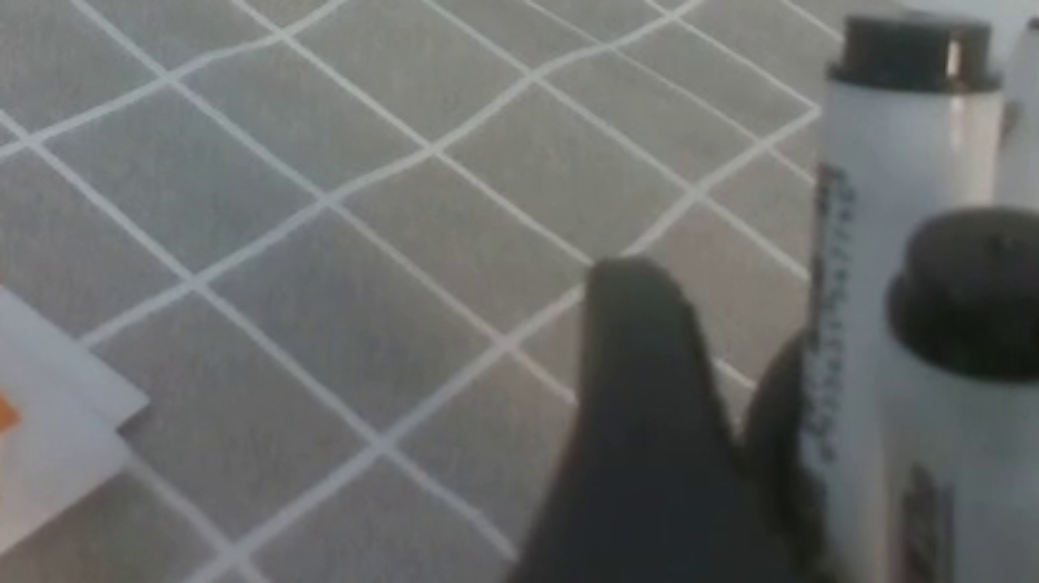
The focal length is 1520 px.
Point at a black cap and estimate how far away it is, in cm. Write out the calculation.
Location: (994, 299)
Endpoints: (999, 208), (999, 379)
Size in pixels = 379 - 208 = 171 px
True size ≈ 1.3 cm
Distance = focal length × true size / size in pixels = 1520 × 1.3 / 171 = 11.6 cm
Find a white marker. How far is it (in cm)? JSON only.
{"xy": [916, 102], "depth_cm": 13.8}
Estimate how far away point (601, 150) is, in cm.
36.6
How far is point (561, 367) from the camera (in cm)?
30.1
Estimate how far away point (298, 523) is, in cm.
25.4
